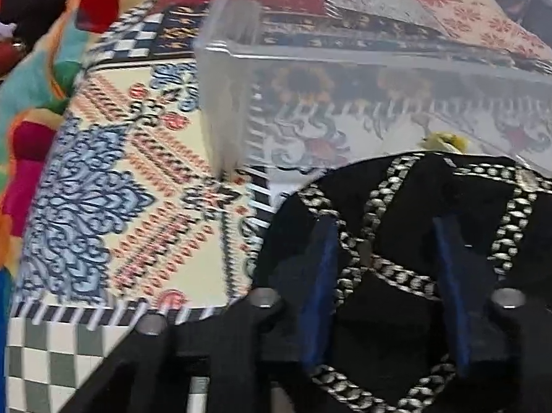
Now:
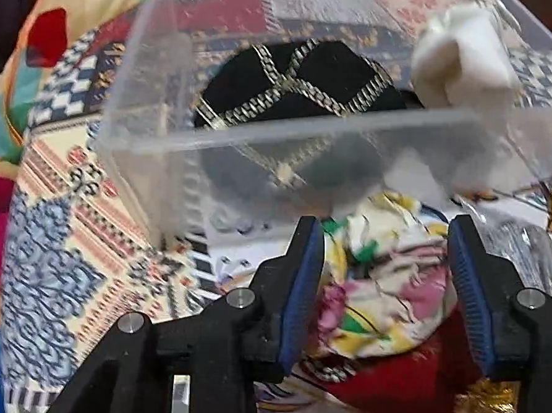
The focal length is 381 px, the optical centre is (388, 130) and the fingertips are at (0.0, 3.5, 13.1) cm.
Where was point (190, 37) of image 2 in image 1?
[258, 7]
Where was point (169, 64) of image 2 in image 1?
[241, 23]
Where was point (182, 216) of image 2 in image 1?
[244, 152]
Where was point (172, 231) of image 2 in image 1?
[232, 164]
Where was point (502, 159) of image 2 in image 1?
[542, 145]
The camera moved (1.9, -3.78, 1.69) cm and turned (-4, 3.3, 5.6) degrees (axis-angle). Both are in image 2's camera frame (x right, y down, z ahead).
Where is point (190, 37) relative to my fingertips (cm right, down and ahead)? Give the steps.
In image 1: (258, 7)
Lens distortion: significant, but it mostly cancels in the depth
Without the rotation = (258, 7) rotated by (4, -3.3, -5.6) degrees = (216, -11)
Shift in y = -11 − 37 = -48 px
Pixels from centre = -11 − 130 = -141 px
Depth = (focal length × move down − pixels from centre × move ahead) ÷ shift = (381 × (-3.78) − (-141) × 1.69) ÷ (-48) = (-1440.18 − (-238.29)) ÷ (-48) = -1201.89 ÷ (-48) = 25.0 cm
Right of the camera ≈ -14.7 cm
Down from the camera ≈ -6.9 cm
Offset = (right, down, depth) − fingertips = (-14.7, -6.9, 25.0) − (0.0, 3.5, 13.1) = (-14.7, -10.4, 11.9) cm
If I closed now, would that point be between the fingertips? no
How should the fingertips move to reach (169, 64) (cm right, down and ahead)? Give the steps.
In image 1: (241, 23)
Lens distortion: significant, but it mostly cancels in the depth
Without the rotation = (241, 23) rotated by (4, -3.3, -5.6) degrees = (200, 7)
Shift in y = 7 − 64 = -57 px
Pixels from centre = 7 − 130 = -123 px
Depth = (focal length × move down − pixels from centre × move ahead) ÷ shift = (381 × (-3.78) − (-123) × 1.69) ÷ (-57) = (-1440.18 − (-207.87)) ÷ (-57) = -1232.31 ÷ (-57) = 21.6 cm
Right of the camera ≈ -14.3 cm
Down from the camera ≈ -4.3 cm
Offset = (right, down, depth) − fingertips = (-14.3, -4.3, 21.6) − (0.0, 3.5, 13.1) = (-14.3, -7.8, 8.5) cm
If I closed now, would that point be between the fingertips? no
